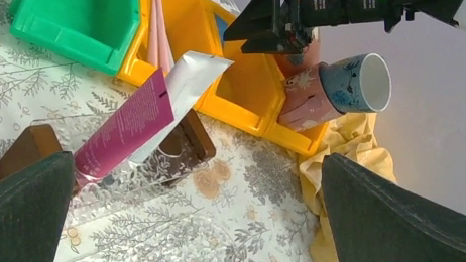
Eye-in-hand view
| the white tube at <198, 69> lateral offset from the jaws | left 0.3 centimetres |
| the white tube at <198, 69> offset from the jaw tips along pointing direction | 15.0 centimetres |
| forward gap from the jaw tips along the tool axis to the magenta at <141, 116> | 10.9 centimetres |
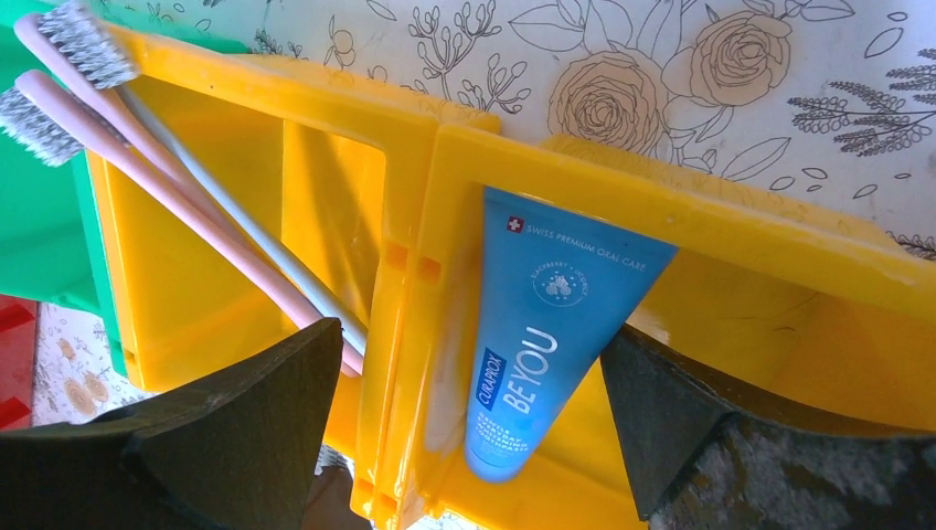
| the blue tube at <573, 269> lateral offset from the jaws | right 2.5 centimetres |
| the yellow bin at <790, 298> offset from the jaw tips along pointing direction | 1.1 centimetres |
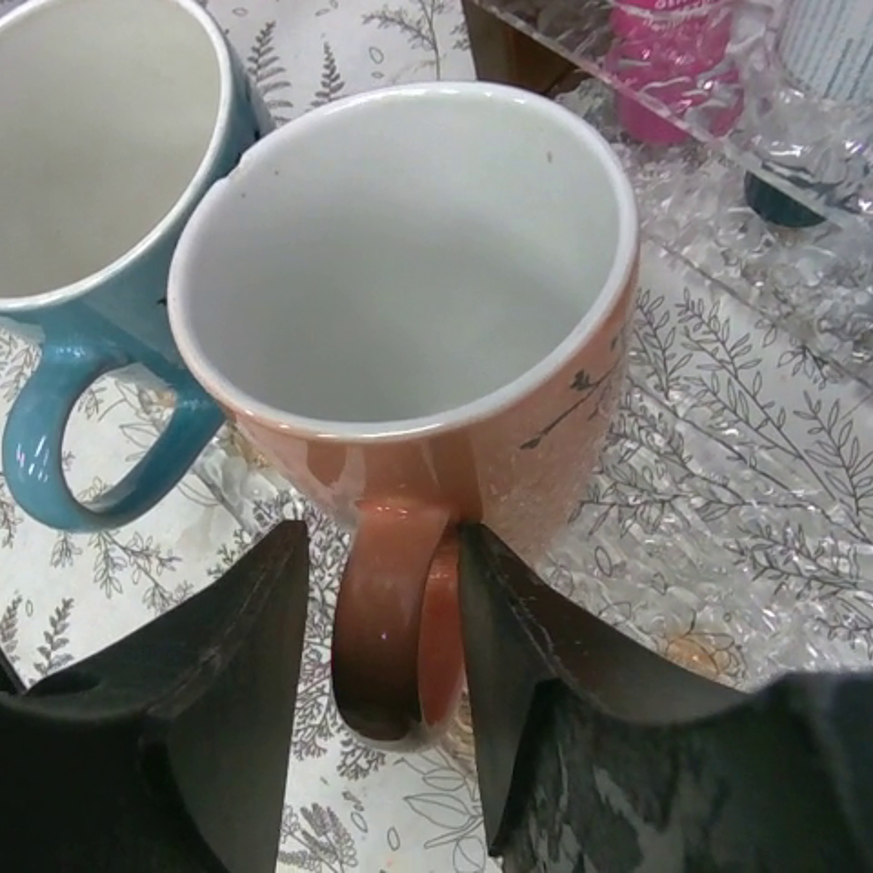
| the mug at <402, 273> lateral offset from the jaws | right 0.4 centimetres |
| the mug at <402, 273> offset from the jaw tips along pointing direction | 5.4 centimetres |
